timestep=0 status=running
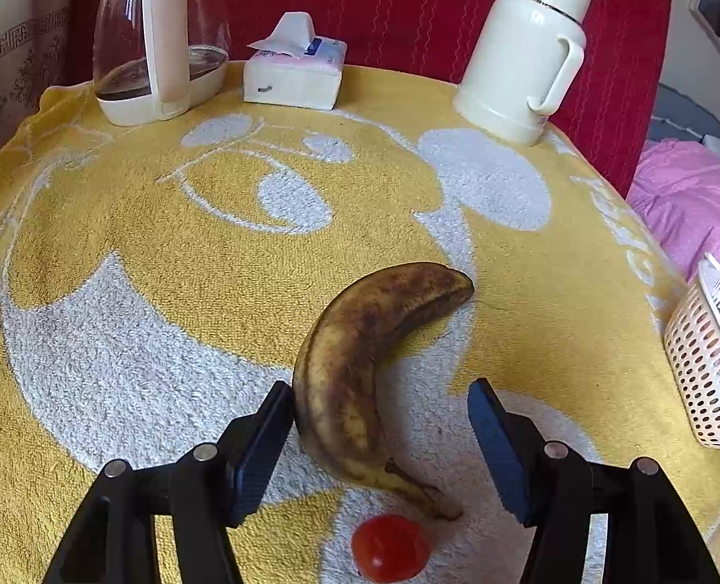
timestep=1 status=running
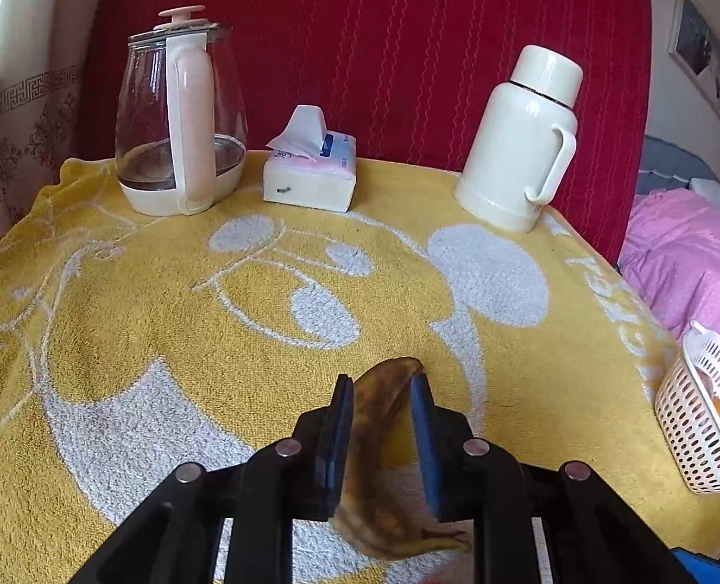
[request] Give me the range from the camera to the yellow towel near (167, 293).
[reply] 20.9 centimeters
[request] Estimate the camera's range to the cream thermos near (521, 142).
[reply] 32.8 centimeters
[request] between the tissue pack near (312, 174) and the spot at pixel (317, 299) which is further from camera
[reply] the tissue pack near (312, 174)
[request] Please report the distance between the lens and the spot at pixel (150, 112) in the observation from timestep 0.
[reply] 22.9 centimeters
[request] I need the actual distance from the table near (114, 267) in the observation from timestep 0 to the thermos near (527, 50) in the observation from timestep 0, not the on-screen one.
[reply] 41.0 centimeters
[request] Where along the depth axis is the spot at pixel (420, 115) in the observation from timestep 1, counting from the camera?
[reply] 70.1 centimeters
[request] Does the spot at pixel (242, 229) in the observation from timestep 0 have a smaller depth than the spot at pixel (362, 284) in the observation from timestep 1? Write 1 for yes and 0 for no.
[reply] 1
